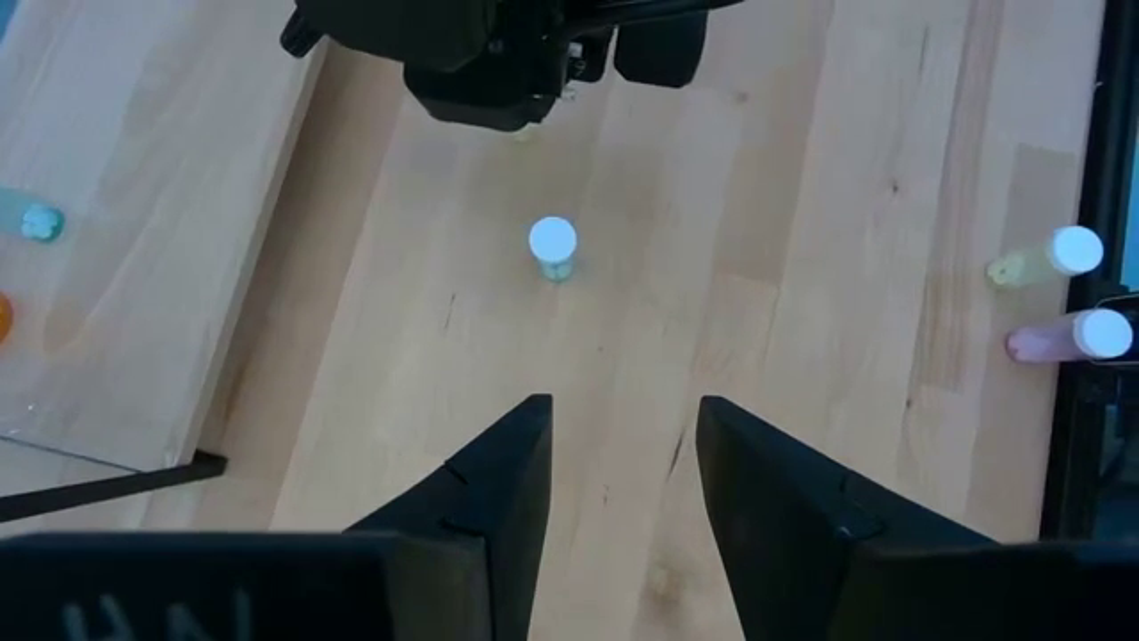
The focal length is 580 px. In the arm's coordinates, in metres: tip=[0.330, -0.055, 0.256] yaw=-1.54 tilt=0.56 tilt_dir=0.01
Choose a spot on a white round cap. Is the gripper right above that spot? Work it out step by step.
White round cap: at (1100, 328)
Going straight down, the gripper lands at: (586, 444)
Gap right in the picture ≈ 0.284 m
Gap up in the picture ≈ 0.060 m
Picture right, in the arm's axes = (cos(yaw), sin(yaw)) = (cos(-1.54), sin(-1.54)) = (0.031, -1.000)
Picture up, in the arm's axes = (-sin(yaw), cos(yaw)) = (1.000, 0.031)
Move = gap right × picture right + gap up × picture up = 0.284 × (0.031, -1.000) + 0.060 × (1.000, 0.031) = (0.069, -0.282) m
New position = tip + move = (0.330, -0.055) + (0.069, -0.282) = (0.399, -0.337) m
Distance to move = √(0.069² + (-0.282)²) = 0.290 m
Lined up (within 0.02 m)? 0.290 ≥ 0.02, so no
